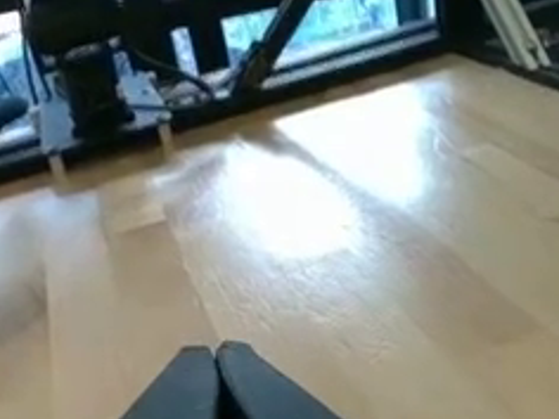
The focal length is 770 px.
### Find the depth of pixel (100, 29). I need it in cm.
Around 67.9 cm.

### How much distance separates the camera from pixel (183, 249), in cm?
Around 53.0 cm.

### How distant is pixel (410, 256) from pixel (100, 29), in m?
Around 0.368 m.

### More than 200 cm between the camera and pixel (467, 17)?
No.

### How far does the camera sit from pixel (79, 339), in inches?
Around 17.4 in.

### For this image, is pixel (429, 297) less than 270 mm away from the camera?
No.

